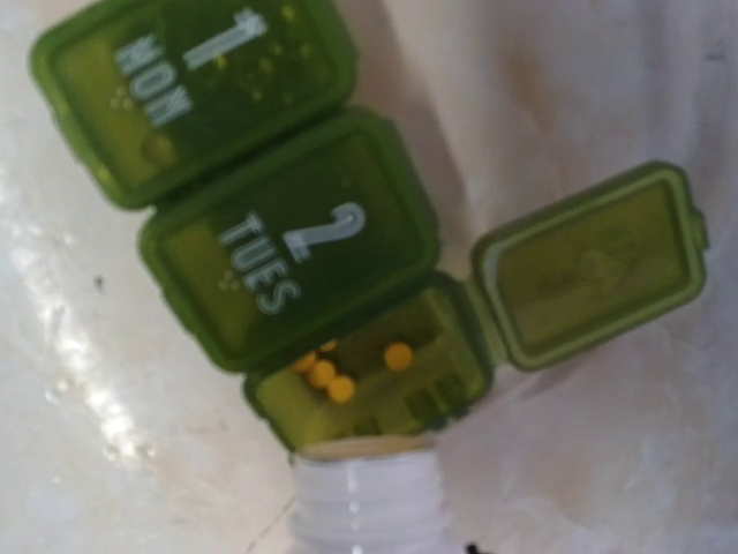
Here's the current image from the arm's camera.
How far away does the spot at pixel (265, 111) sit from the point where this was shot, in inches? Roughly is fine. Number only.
3
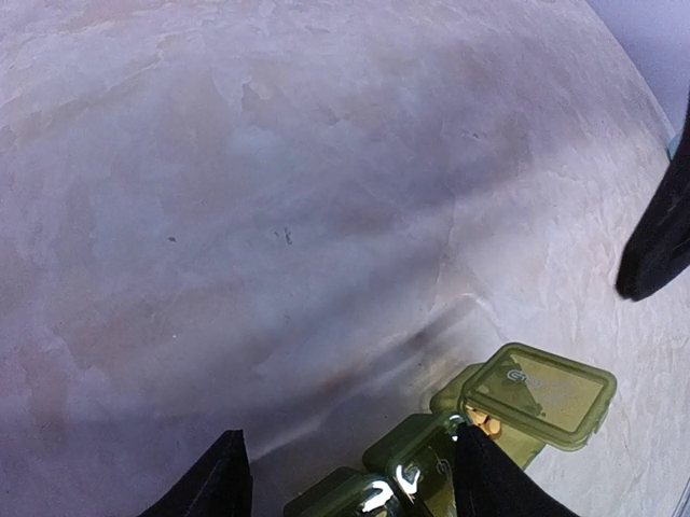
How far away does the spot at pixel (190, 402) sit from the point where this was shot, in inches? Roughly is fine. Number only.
4
